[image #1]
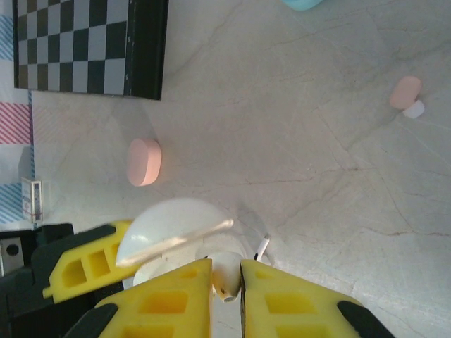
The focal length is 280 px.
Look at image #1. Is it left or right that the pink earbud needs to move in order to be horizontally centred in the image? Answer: left
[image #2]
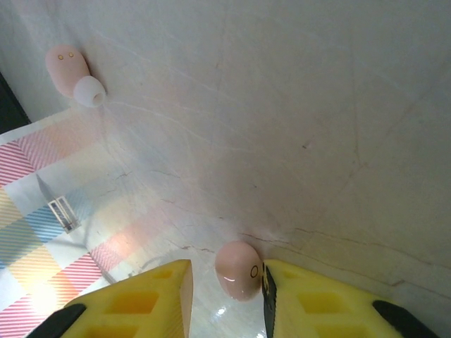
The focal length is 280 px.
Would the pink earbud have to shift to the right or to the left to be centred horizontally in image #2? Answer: right
